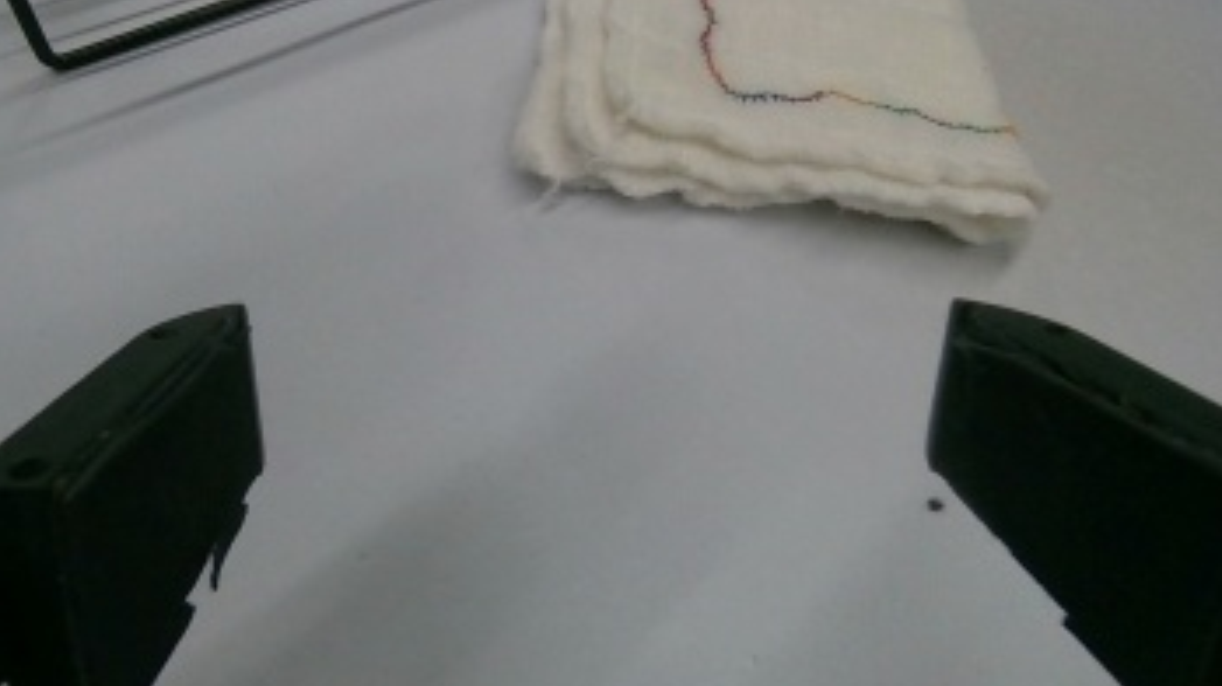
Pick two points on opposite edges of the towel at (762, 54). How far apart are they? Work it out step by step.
Real size ≈ 13.6 cm
Endpoints: (547, 17), (995, 95)
Apparent size = √((995 − 547)² + (95 − 17)²) = 455 px
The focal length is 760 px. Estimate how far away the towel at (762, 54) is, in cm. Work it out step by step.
Depth = focal length × real size / apparent size = 760 × 13.6 / 455 = 22.7 cm
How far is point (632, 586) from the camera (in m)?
0.139
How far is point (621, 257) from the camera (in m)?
0.188
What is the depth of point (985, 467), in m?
0.081
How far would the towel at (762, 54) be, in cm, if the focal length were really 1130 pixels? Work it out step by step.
Depth = focal length × real size / apparent size = 1130 × 13.6 / 455 = 33.8 cm
